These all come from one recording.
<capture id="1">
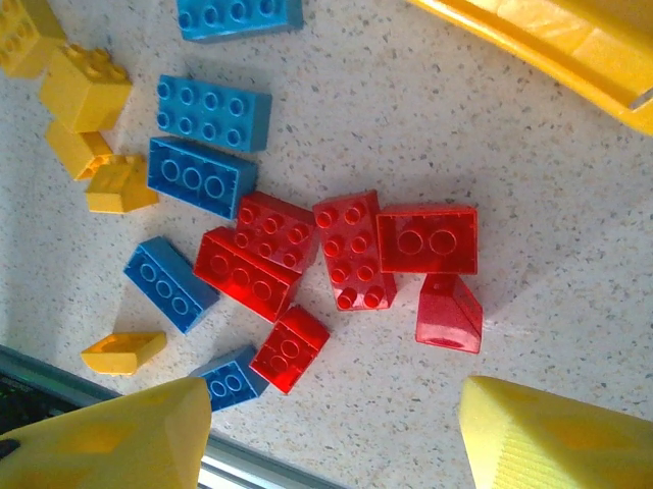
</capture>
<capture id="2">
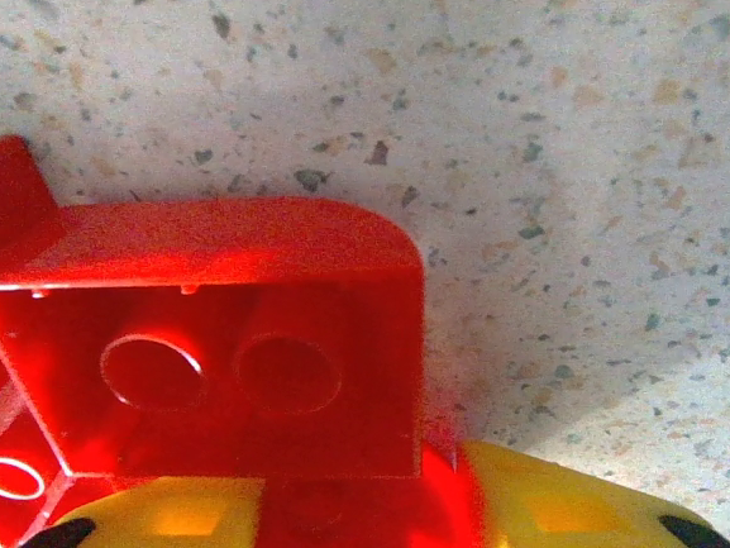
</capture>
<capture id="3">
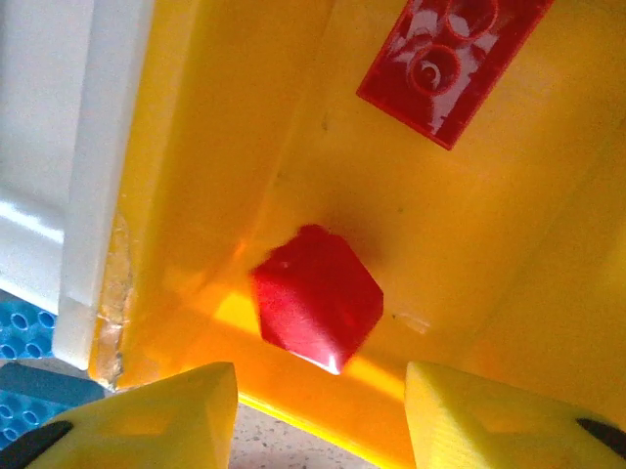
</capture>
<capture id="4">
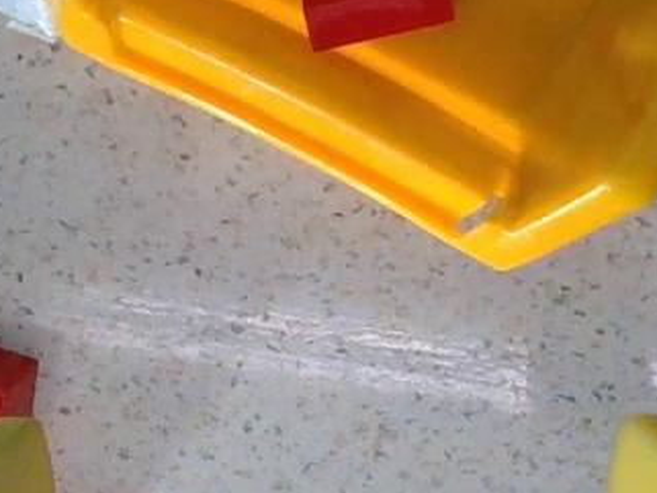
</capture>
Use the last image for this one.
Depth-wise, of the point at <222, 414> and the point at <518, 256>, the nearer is the point at <518, 256>.
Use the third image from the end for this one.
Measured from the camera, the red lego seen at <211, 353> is 5.8 cm away.
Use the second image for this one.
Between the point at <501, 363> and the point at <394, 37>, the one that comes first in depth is the point at <394, 37>.
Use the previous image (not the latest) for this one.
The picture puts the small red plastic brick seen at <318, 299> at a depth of 11.7 cm.
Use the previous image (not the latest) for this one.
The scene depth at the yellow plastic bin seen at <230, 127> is 9.1 cm.
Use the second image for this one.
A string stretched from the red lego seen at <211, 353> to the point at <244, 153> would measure 2.7 cm.
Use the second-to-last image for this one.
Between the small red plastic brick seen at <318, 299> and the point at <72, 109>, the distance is 13.0 cm.
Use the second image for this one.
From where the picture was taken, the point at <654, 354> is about 8.1 cm away.
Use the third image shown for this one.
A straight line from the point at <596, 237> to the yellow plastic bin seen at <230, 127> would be 10.6 cm long.
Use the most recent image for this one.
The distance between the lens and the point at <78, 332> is 25.6 cm.
